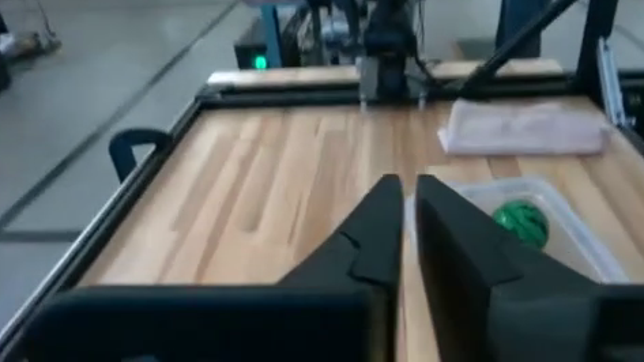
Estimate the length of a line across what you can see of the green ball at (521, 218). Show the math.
Actual size: about 5.7 cm
Opposite edges: (504, 204), (548, 240)
Size in pixels = sqrt((548 - 504)^2 + (240 - 204)^2) = 57 px
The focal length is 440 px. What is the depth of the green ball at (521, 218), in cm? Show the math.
Depth = focal length * actual size / size in pixels = 440 * 5.7 / 57 = 44.0 cm
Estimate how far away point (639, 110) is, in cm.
83.6
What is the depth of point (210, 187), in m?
0.622
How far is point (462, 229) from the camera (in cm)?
7.6
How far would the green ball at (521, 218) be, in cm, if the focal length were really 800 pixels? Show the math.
Depth = focal length * actual size / size in pixels = 800 * 5.7 / 57 = 80.0 cm
